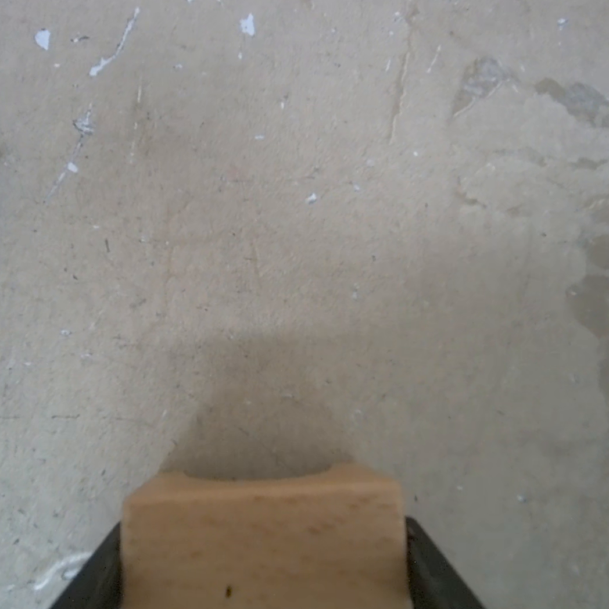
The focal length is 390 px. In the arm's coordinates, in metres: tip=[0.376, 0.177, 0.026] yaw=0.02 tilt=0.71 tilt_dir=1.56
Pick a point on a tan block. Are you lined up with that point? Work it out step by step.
Tan block: at (265, 572)
Spot straight below the gripper: (256, 546)
Gap right in the image ~ 0.002 m
Gap up in the image ~ -0.001 m
Image right, in the arm's axes = (cos(yaw), sin(yaw)) = (cos(0.02), sin(0.02)) = (1.000, 0.020)
Image up, in the arm's axes = (-sin(yaw), cos(yaw)) = (-0.020, 1.000)
Move = gap right * image right + gap up * image up = 0.002 * (1.000, 0.020) + (-0.001) * (-0.020, 1.000) = (0.002, -0.001) m
New position = tip + move = (0.376, 0.177) + (0.002, -0.001) = (0.378, 0.176) m
Distance to move = sqrt(0.002**2 + (-0.001)**2) = 0.002 m
Lined up (within 0.02 m)? 0.002 < 0.02, so yes
